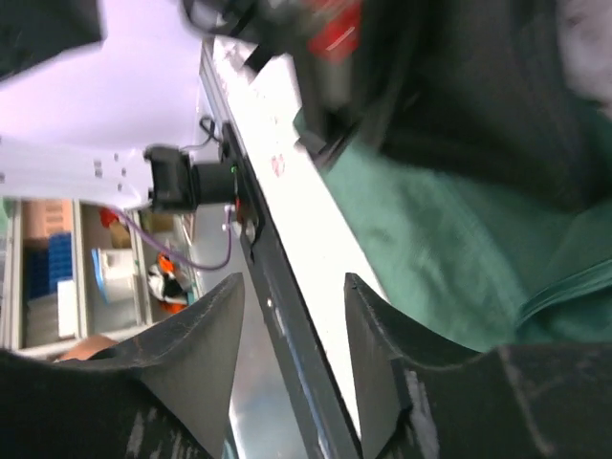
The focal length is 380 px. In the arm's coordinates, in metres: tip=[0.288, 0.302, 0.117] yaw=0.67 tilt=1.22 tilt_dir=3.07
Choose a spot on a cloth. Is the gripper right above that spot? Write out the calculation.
Cloth: at (490, 267)
Going straight down, the gripper lands at: (469, 251)
Gap right in the picture ≈ 0.013 m
Gap up in the picture ≈ -0.005 m
Picture right, in the arm's axes = (cos(yaw), sin(yaw)) = (cos(0.67), sin(0.67)) = (0.784, 0.621)
Picture up, in the arm's axes = (-sin(yaw), cos(yaw)) = (-0.621, 0.784)
Move = gap right × picture right + gap up × picture up = 0.013 × (0.784, 0.621) + (-0.005) × (-0.621, 0.784) = (0.013, 0.004) m
New position = tip + move = (0.288, 0.302) + (0.013, 0.004) = (0.301, 0.306) m
Distance to move = √(0.013² + 0.004²) = 0.014 m
Lined up (within 0.02 m)? 0.014 < 0.02, so yes
